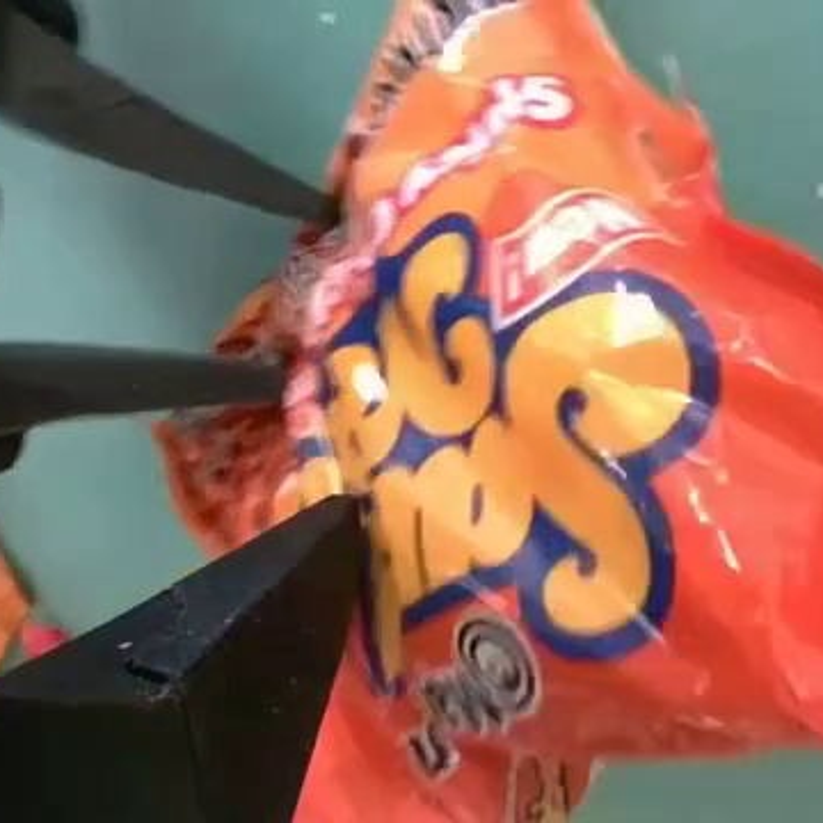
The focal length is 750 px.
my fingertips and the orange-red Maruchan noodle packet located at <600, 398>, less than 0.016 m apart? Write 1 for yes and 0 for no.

0

